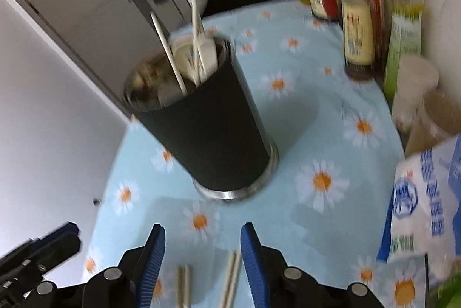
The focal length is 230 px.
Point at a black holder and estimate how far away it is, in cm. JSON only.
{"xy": [213, 129], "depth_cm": 18.6}
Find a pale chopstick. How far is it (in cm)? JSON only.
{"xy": [160, 33], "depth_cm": 20.4}
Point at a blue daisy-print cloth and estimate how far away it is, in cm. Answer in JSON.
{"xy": [321, 208], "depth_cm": 22.5}
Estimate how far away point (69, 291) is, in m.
0.07
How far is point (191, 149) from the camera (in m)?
0.21
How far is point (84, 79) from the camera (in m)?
1.47
